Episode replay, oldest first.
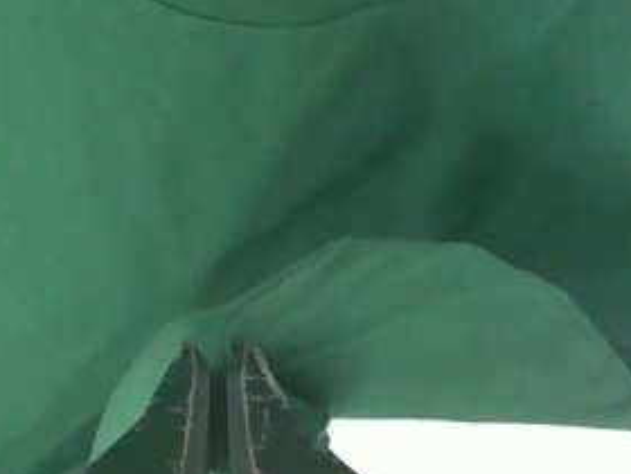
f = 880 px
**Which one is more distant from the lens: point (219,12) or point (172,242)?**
Point (172,242)

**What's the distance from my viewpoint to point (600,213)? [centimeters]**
Roughly 24.4 centimeters

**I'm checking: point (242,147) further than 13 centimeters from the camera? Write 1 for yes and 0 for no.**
1

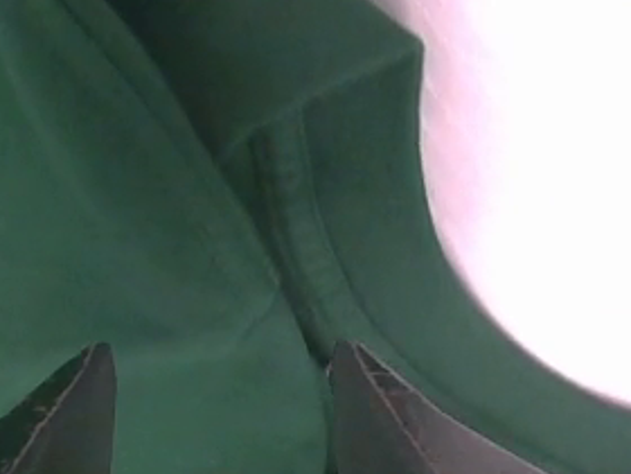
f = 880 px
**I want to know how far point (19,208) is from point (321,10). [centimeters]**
Roughly 6.9 centimeters

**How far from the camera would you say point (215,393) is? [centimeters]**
Roughly 19.3 centimeters

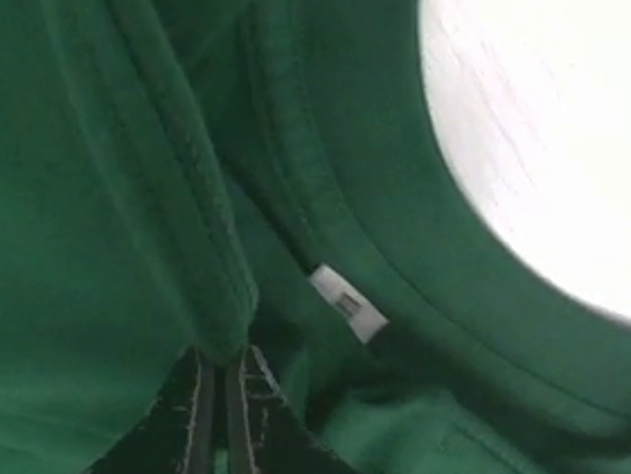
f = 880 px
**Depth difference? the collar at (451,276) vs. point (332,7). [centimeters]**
Roughly 3.1 centimeters

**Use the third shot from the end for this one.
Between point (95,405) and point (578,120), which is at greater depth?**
Point (95,405)

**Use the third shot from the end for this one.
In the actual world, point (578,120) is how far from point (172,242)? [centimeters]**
Roughly 14.6 centimeters

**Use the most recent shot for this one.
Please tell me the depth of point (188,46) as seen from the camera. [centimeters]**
Roughly 15.5 centimeters

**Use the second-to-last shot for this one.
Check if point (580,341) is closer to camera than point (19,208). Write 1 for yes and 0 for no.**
0

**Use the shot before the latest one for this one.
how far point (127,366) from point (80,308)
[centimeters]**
Roughly 1.8 centimeters

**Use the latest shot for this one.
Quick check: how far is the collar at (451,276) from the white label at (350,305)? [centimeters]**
Roughly 2.2 centimeters

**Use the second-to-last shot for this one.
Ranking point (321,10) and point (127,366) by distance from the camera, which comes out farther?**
Point (127,366)

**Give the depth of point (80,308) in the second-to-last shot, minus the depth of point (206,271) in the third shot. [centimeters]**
2.6 centimeters

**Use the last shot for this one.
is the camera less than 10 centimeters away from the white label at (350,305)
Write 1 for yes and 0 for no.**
0

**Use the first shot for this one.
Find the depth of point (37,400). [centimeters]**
Roughly 39.9 centimeters

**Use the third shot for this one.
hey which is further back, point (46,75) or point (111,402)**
Point (111,402)

